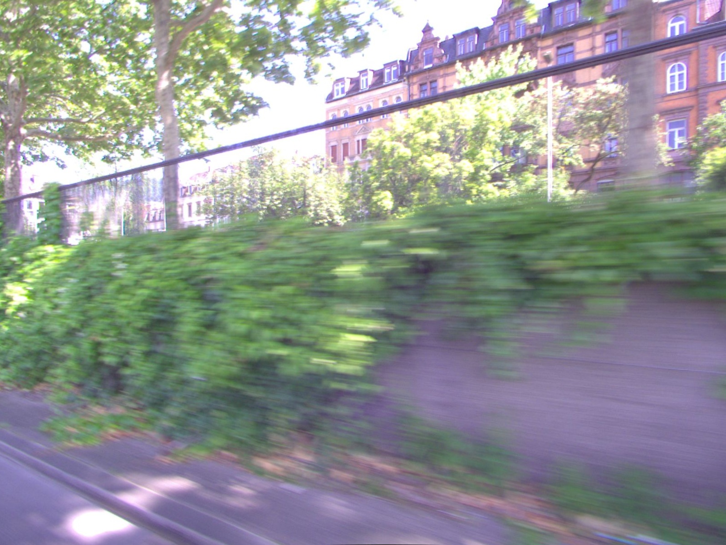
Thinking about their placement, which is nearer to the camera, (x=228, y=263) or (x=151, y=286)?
(x=228, y=263)

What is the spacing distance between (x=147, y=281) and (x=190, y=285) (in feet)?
2.18

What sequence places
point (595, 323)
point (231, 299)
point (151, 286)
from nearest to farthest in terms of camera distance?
point (595, 323) → point (231, 299) → point (151, 286)

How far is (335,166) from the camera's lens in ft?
12.2

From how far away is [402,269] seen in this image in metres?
2.75

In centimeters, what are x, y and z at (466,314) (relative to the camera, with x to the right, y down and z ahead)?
(61, 24, 259)

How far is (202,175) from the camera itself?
4690 mm

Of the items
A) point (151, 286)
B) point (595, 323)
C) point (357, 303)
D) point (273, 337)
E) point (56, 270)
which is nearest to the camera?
point (595, 323)

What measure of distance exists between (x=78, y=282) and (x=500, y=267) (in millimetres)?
4753

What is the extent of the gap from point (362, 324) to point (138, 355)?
7.47 ft

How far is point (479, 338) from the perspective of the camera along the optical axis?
2850 millimetres

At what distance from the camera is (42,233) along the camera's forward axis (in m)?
6.43

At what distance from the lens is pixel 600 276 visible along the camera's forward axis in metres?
2.36

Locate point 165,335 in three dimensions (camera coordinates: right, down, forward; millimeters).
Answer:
(-1818, 563, 4196)

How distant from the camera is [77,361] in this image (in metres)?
4.85

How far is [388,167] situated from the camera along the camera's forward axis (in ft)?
11.4

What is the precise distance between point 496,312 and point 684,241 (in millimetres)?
995

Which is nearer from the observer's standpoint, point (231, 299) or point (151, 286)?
point (231, 299)

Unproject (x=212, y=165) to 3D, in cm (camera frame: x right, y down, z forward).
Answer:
(-155, -106, 469)

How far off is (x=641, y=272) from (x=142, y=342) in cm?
409

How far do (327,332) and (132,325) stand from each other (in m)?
2.20

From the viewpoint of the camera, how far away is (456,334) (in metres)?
2.94

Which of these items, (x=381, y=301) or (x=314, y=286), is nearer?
(x=381, y=301)
